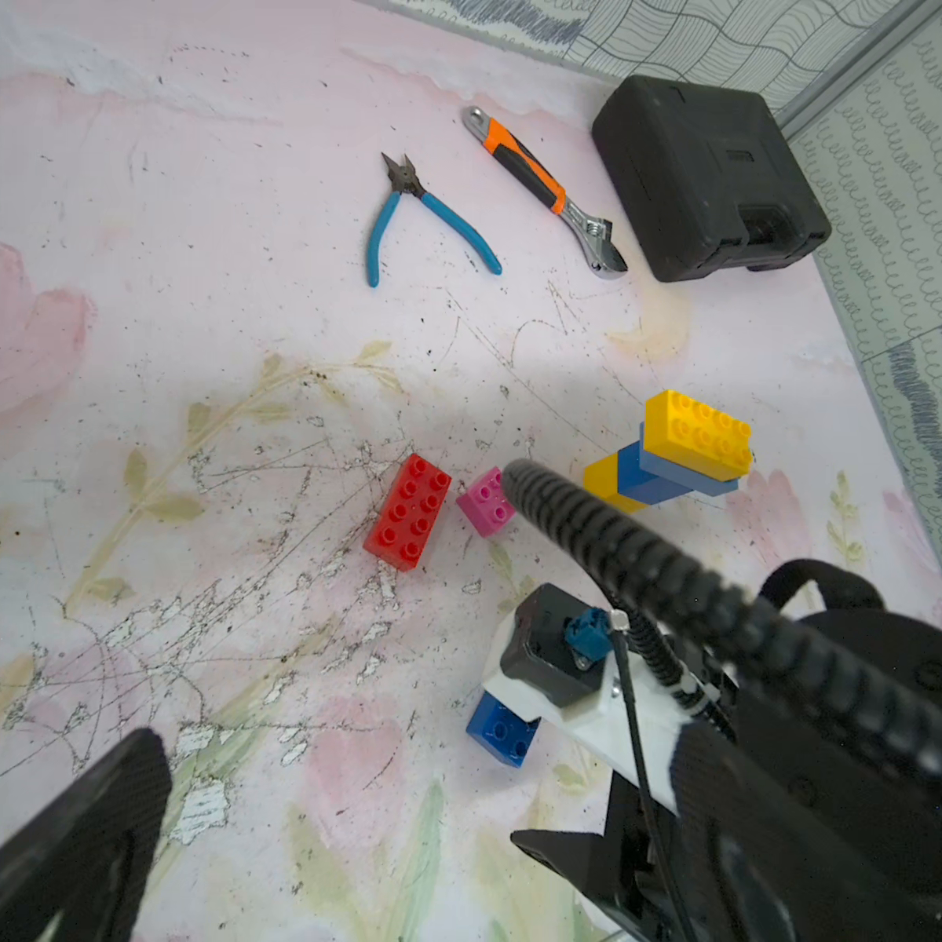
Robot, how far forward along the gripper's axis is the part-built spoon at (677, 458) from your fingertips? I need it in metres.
0.220
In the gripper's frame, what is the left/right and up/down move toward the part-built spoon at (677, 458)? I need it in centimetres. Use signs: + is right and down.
15.4, 5.4
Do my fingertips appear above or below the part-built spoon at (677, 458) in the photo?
below
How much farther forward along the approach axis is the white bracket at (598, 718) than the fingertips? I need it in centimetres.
7.6
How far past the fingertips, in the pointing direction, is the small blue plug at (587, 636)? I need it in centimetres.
9.4
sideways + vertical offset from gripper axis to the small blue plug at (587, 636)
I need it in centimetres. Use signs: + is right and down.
6.6, 6.5
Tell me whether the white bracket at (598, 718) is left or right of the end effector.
right
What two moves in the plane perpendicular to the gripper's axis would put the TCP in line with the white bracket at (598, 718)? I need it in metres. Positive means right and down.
0.068, 0.087
